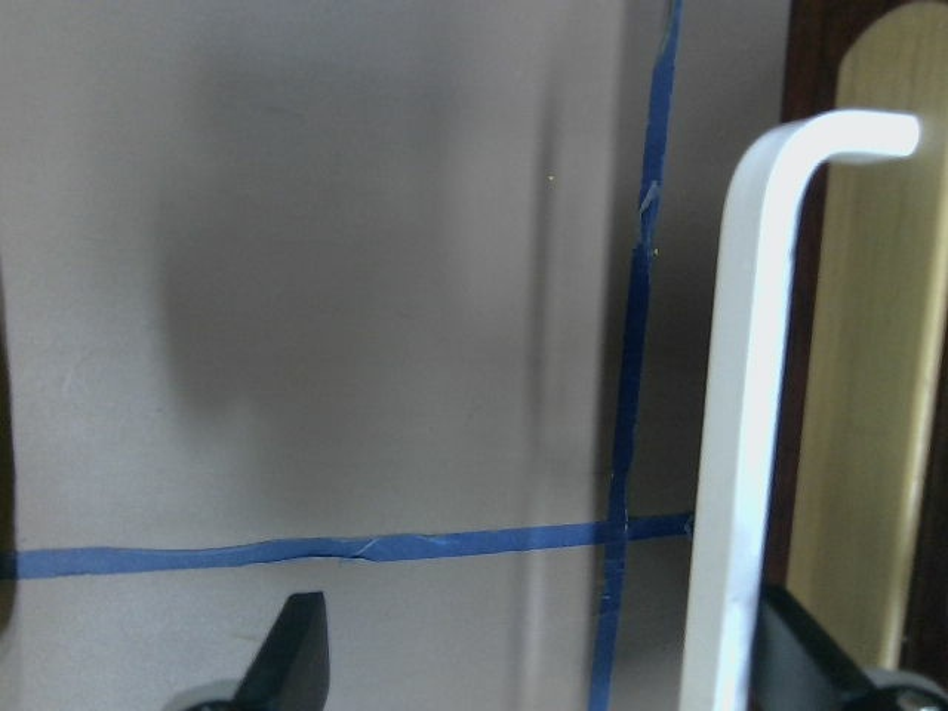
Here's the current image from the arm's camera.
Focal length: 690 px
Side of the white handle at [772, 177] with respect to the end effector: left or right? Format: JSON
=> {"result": "right"}
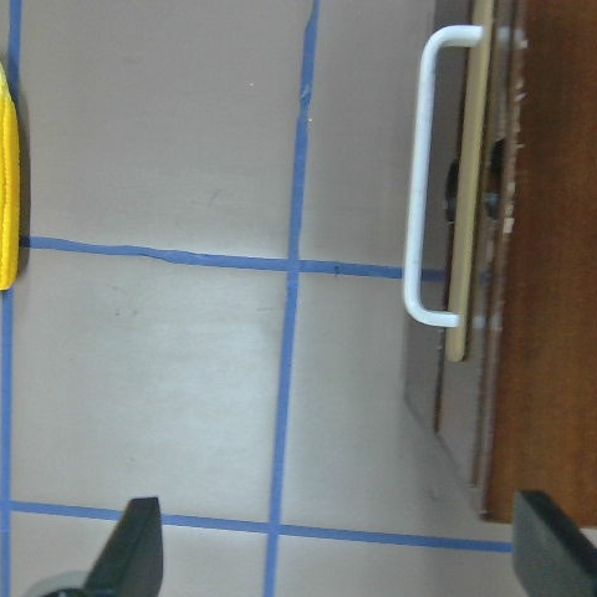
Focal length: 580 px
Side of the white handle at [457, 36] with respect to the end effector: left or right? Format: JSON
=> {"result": "right"}
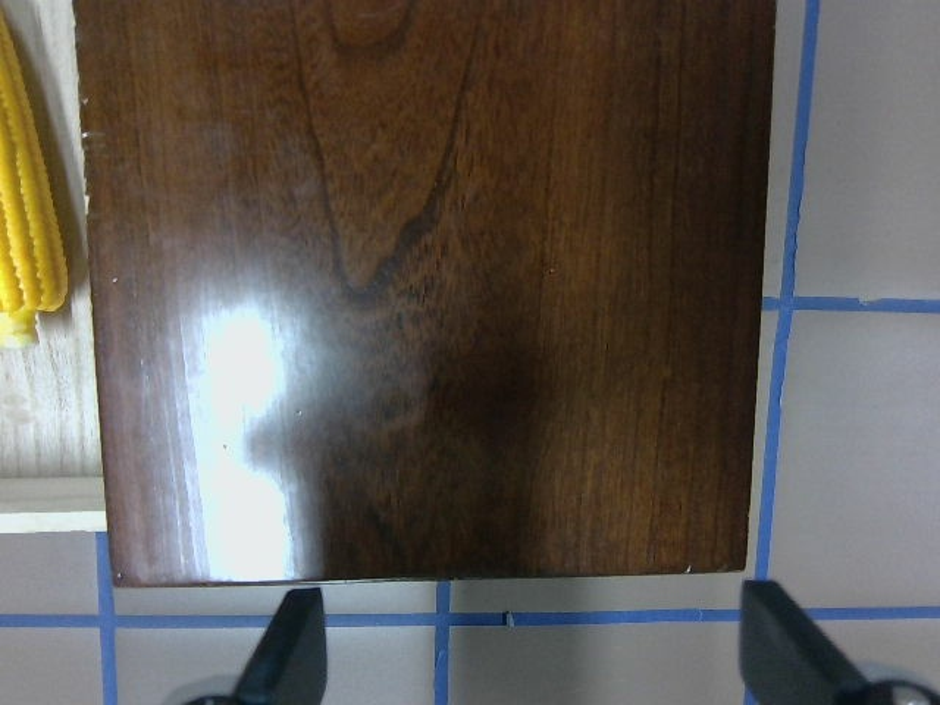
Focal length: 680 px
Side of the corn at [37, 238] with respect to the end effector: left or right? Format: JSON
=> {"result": "left"}
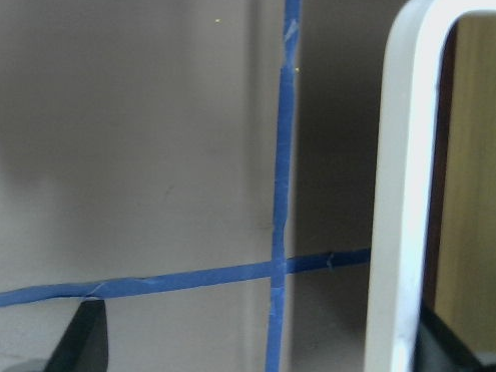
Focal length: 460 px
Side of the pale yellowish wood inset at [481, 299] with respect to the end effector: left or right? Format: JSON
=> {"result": "right"}
